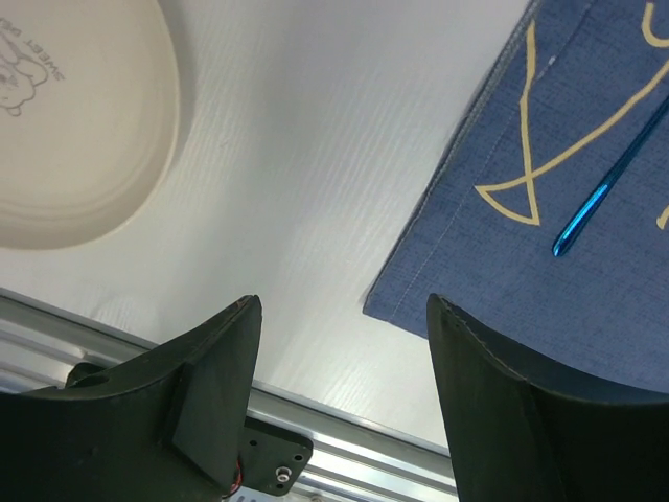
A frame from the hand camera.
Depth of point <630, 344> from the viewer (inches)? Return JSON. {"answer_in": 11.7}
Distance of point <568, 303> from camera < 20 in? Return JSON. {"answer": true}
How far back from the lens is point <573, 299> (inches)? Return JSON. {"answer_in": 11.1}
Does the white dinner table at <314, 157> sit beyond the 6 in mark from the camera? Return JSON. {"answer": true}
